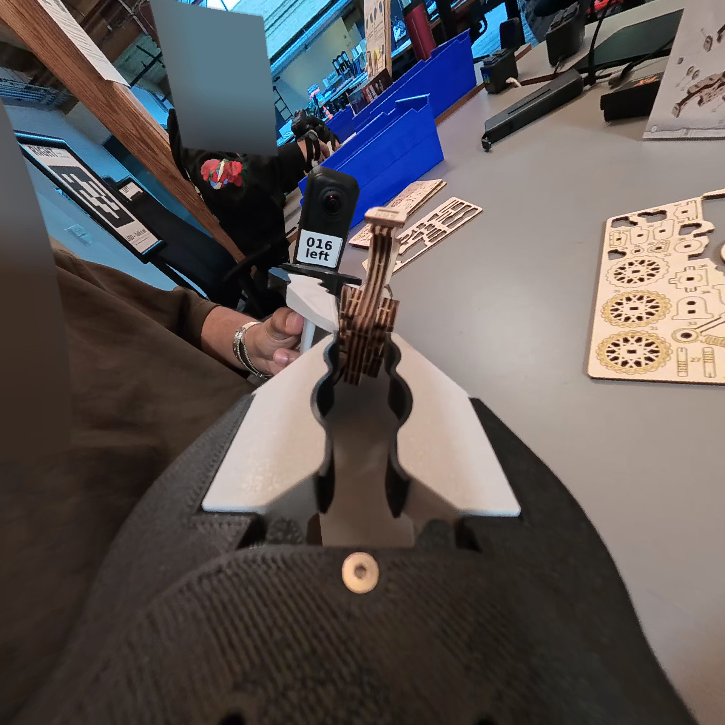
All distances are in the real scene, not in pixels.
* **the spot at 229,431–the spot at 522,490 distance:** 0.073 metres
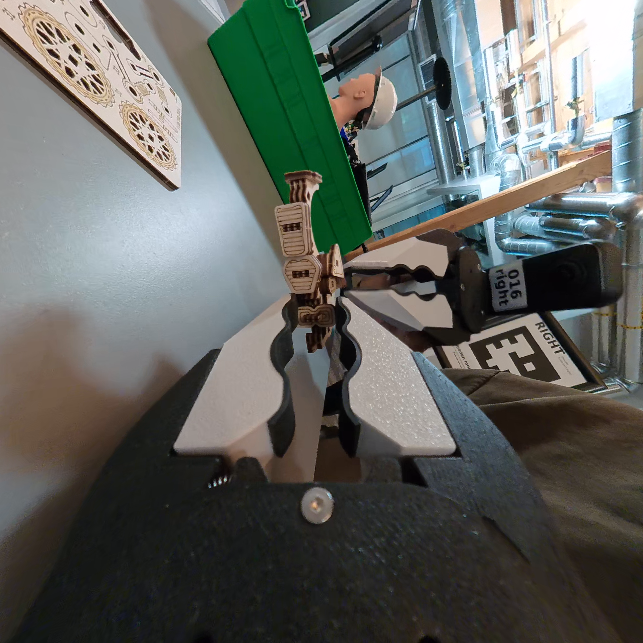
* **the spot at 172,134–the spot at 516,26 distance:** 5.285 metres
